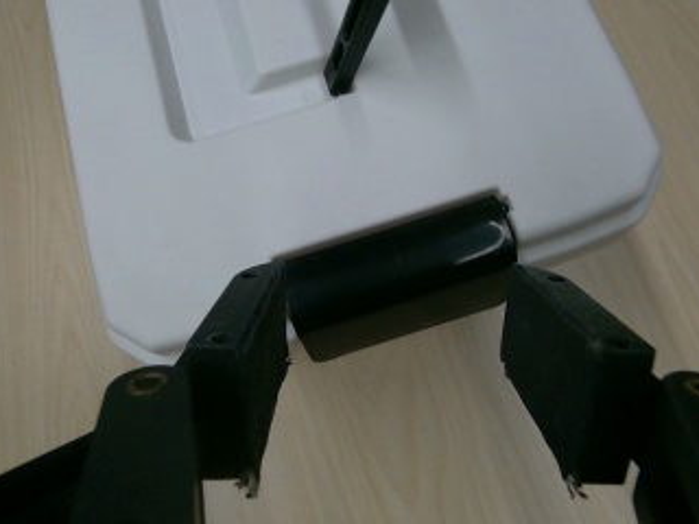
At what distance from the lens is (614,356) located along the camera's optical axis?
2.70 inches

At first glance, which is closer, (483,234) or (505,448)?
(483,234)

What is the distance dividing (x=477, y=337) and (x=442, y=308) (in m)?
0.139

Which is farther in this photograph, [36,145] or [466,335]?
[36,145]

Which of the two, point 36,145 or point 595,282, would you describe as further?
point 36,145

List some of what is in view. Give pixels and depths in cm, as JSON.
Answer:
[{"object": "latch", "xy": [400, 280], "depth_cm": 13.3}]

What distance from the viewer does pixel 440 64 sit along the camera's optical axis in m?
0.150

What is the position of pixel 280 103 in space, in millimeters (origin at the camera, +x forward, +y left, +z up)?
(155, 22, 52)

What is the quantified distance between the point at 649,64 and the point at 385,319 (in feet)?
0.955

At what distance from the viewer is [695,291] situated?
0.274m

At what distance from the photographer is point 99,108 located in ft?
0.498

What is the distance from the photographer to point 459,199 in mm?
138

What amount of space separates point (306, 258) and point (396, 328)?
0.118 feet

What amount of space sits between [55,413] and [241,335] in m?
0.262

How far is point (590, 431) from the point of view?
73 mm

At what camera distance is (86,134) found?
5.89 inches

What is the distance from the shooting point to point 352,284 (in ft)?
0.436

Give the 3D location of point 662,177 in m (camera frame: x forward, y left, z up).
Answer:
(0.291, -0.193, 0.052)
